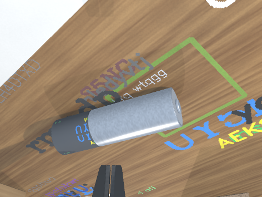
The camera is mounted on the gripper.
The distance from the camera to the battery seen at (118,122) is 14.6 cm.
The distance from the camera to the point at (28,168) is 21.7 cm.
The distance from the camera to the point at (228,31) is 12.6 cm.
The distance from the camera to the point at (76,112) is 16.8 cm.
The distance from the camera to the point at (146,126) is 14.3 cm.
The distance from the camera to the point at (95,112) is 15.4 cm.
